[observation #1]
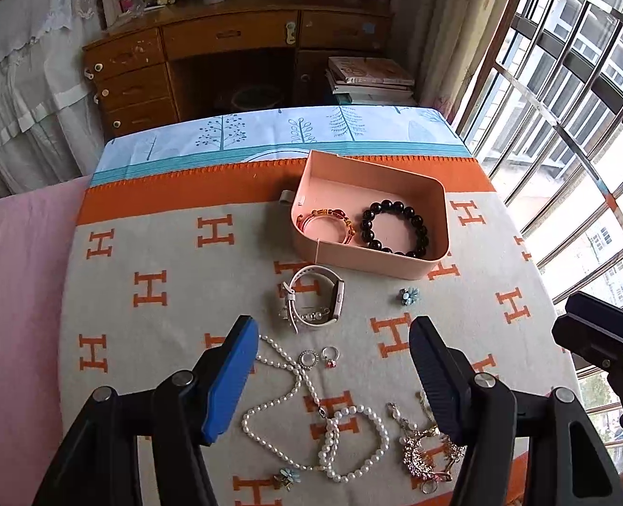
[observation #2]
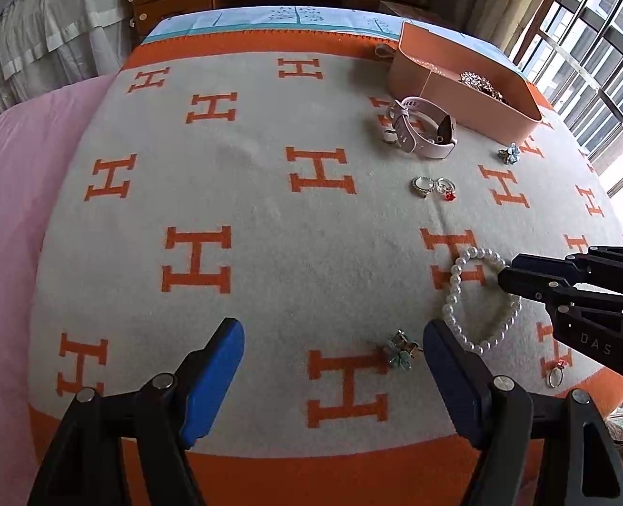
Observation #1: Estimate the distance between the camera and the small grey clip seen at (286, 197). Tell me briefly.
Around 33.7 centimeters.
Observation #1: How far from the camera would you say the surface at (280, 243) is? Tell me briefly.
Around 34.0 centimeters.
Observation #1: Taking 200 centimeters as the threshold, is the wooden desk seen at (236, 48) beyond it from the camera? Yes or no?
No.
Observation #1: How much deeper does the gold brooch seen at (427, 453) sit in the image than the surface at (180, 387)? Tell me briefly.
15.4 centimeters.
